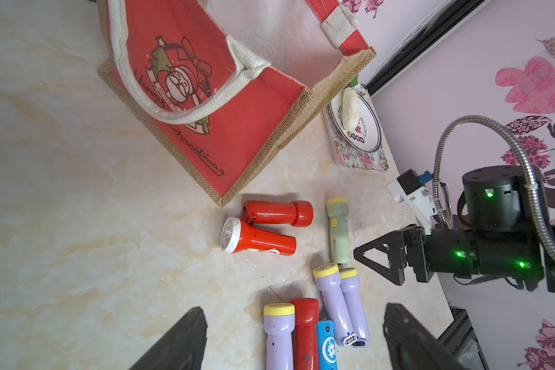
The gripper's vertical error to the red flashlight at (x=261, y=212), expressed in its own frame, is 10.7 cm down.
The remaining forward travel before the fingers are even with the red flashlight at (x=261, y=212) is 25.2 cm.
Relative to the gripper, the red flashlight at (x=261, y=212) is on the left.
